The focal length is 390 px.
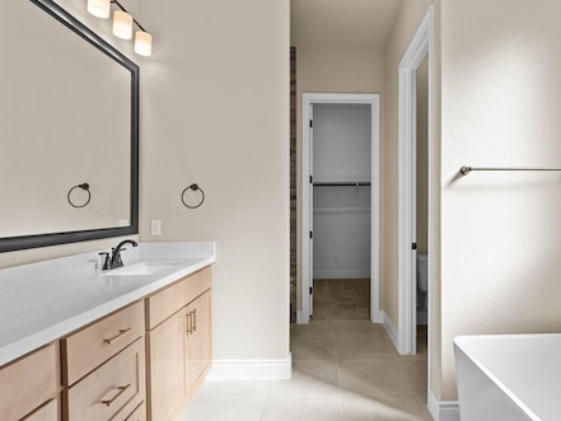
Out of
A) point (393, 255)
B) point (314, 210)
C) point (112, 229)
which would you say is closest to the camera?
point (112, 229)

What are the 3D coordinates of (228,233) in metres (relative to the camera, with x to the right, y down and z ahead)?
(-0.34, 0.15, 2.74)

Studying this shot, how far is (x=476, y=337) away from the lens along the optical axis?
177 cm

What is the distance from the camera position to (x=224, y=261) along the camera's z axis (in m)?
2.75

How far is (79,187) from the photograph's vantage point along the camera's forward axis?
2.18 metres

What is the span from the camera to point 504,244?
1917 mm

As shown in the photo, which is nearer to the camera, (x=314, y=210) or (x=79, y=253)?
(x=79, y=253)

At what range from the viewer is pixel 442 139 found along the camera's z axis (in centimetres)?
193

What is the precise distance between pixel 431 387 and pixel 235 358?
1.30 meters

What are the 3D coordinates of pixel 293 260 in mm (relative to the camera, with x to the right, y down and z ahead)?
(140, 475, 3768)

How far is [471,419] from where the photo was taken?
1.53 metres

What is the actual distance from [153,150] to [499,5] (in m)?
2.28

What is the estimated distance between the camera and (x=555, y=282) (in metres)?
1.90

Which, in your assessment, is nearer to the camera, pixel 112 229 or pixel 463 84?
pixel 463 84

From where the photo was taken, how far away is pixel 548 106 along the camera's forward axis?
1.87m

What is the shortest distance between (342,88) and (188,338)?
2.79m

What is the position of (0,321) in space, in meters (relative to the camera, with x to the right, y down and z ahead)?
(-0.78, 0.31, 1.22)

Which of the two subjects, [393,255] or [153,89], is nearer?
[153,89]

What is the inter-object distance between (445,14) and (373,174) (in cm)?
204

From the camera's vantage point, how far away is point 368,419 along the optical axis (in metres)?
2.14

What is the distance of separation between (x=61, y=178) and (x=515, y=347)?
2.35 meters

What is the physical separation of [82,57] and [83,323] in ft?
5.03

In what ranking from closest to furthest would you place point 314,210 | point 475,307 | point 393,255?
1. point 475,307
2. point 393,255
3. point 314,210
